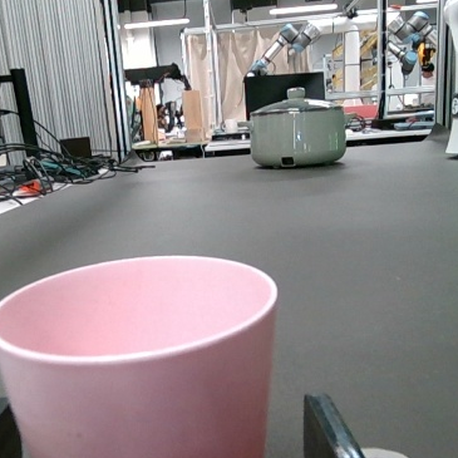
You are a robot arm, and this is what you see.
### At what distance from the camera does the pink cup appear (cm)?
That's 9.4 cm.

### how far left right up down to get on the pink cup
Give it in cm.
0.1 cm to the left and 4.6 cm up, then it's aligned.

